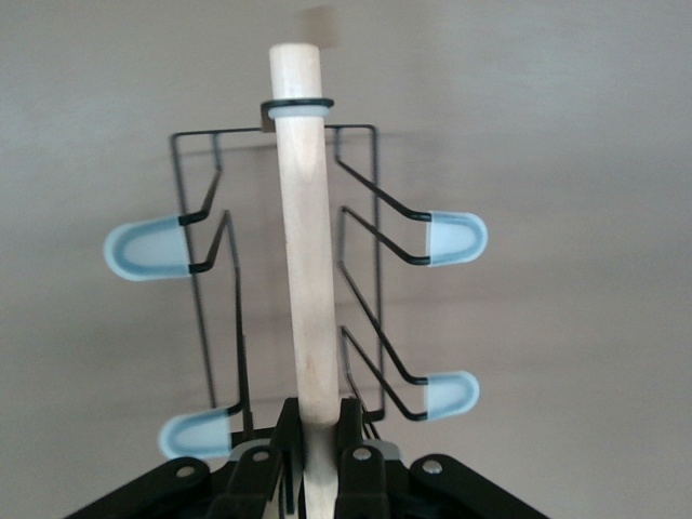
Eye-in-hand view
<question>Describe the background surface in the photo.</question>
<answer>It is a plain, smooth, greyish-beige surface.</answer>
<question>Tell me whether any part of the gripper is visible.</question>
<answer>Yes, the black gripper can be seen at the bottom of the photo.</answer>
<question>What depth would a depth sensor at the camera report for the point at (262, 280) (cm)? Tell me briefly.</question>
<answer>Its depth is about 37.0 cm.</answer>
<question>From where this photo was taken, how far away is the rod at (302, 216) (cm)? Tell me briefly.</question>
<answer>Roughly 12.3 cm from the viewpoint.</answer>
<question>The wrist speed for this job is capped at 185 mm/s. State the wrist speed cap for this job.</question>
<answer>The wrist speed is capped at 185 mm/s.</answer>
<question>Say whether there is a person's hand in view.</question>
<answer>No, there isn't.</answer>
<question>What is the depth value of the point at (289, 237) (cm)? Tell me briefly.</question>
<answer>About 12.6 cm.</answer>
